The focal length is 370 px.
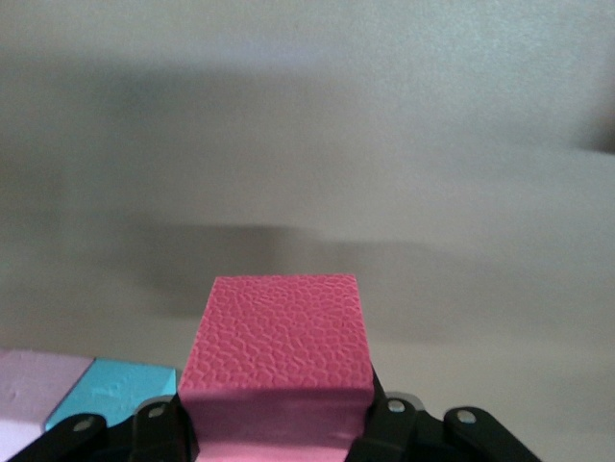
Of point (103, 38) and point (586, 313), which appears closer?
point (103, 38)

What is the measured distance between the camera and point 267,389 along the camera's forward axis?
0.367ft

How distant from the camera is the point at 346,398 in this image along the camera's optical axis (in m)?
0.112

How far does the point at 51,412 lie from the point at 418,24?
1.040 feet

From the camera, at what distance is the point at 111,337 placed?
0.275 metres

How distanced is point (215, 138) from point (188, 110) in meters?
0.021

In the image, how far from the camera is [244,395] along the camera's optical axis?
112 mm

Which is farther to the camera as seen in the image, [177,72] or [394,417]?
[177,72]

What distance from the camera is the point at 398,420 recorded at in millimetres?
106

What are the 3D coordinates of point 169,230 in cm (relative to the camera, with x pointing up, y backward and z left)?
(0.1, -23.8, 9.0)

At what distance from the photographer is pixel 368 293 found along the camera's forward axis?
0.251 m

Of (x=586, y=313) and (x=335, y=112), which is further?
(x=586, y=313)

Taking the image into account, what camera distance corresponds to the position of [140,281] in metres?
0.254

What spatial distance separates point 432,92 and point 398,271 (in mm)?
111

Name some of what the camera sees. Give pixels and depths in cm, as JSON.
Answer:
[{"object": "red block", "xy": [277, 358], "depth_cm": 12.2}]

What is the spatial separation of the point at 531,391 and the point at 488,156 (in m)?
0.190

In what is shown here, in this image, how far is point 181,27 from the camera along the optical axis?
0.191 m

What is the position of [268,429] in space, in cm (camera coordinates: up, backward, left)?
(-6.2, -11.6, 1.3)
